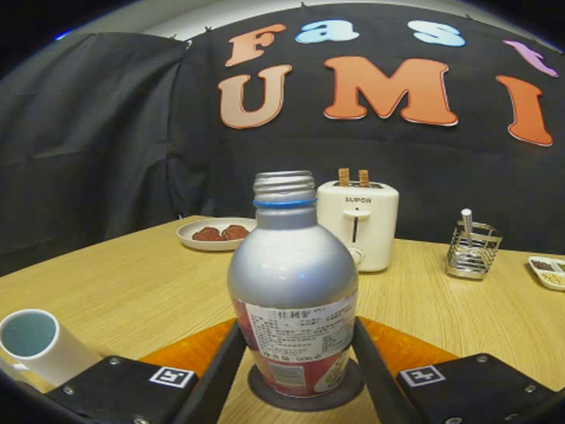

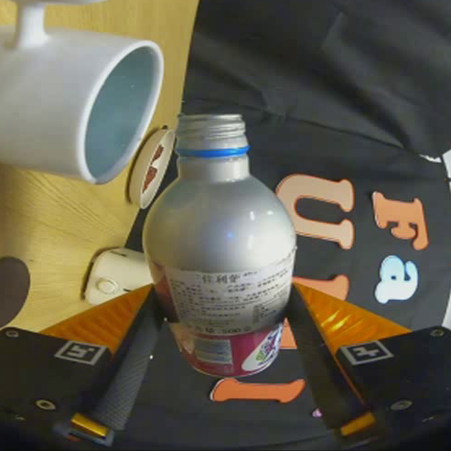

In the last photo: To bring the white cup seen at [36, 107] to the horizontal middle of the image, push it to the right.
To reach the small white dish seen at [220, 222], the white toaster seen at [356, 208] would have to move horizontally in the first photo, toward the left.
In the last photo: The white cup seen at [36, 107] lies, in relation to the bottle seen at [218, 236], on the left side of it in the image.
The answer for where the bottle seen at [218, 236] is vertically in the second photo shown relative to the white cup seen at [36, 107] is down.
